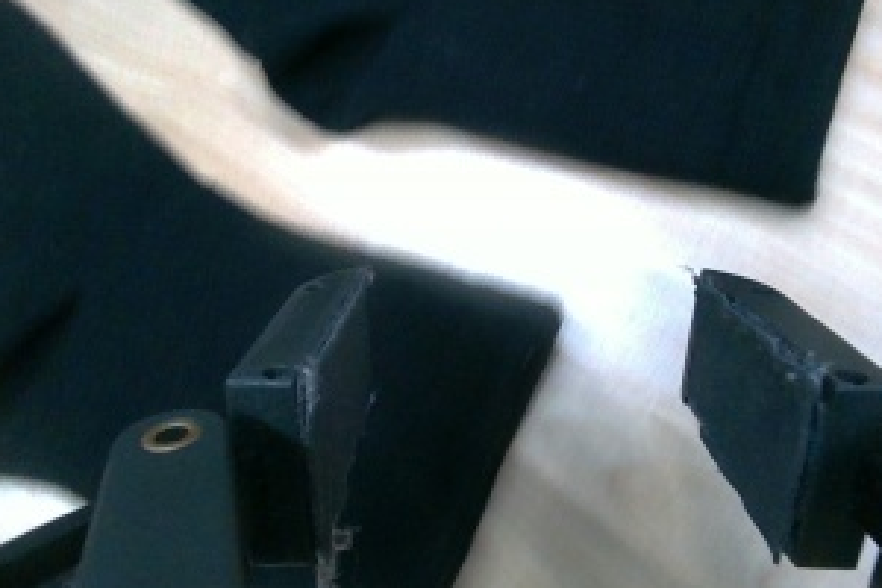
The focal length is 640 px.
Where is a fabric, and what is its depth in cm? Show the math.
Position in the image: (630, 57)
Edges: (232, 31), (835, 83)
Size in pixels = √((835 - 232)² + (83 - 31)²) = 605 px
Physical size ≈ 16.4 cm
Depth = focal length · physical size / size in pixels = 640 · 16.4 / 605 = 17.3 cm
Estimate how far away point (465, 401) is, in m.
0.112
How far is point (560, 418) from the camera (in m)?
0.127
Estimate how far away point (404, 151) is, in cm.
16.1
